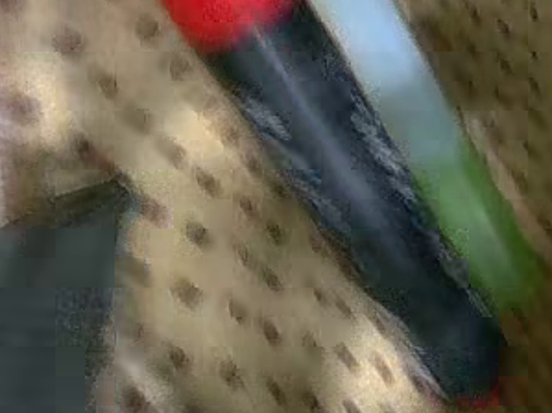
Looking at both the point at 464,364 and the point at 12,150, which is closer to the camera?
the point at 12,150

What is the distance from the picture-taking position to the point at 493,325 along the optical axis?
0.131 meters

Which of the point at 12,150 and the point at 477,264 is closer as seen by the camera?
the point at 12,150

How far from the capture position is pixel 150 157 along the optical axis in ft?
0.403

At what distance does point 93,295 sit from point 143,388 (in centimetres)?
3.4

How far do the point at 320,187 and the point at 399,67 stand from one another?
0.036 metres

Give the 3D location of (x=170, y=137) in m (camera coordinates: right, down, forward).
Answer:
(-0.018, -0.012, 0.125)

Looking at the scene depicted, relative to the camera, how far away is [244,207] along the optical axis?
12.9cm

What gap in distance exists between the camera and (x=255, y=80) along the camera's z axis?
0.365 ft

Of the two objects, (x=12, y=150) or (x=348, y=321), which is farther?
(x=348, y=321)

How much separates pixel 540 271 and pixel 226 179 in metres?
0.060

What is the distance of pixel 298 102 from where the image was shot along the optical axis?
0.111m

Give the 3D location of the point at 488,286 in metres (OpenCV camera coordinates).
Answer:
(0.039, 0.015, 0.132)

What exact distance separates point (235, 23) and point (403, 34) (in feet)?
0.147

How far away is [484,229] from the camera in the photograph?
0.430 feet

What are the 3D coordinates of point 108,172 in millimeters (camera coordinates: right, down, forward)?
(-26, -6, 116)

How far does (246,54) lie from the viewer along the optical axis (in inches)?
4.35

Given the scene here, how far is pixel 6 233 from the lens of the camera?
0.081 metres

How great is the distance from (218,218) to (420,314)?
0.126 feet

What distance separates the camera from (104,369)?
106 millimetres

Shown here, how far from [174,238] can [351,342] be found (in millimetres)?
36
